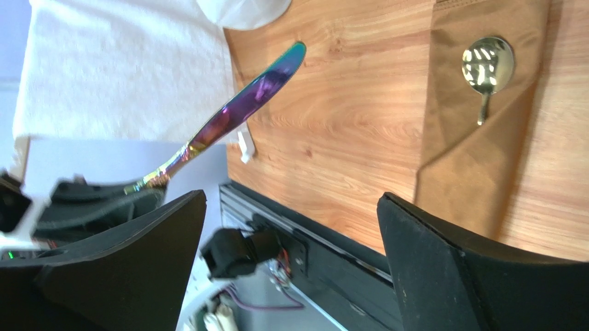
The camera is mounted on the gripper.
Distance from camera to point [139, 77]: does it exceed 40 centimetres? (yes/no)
Yes
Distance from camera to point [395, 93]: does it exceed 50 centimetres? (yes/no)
No
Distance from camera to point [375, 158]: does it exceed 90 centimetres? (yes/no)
No
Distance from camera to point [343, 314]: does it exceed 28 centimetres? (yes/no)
Yes
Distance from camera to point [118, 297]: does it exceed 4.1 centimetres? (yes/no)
Yes
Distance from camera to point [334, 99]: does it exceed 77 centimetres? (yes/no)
No
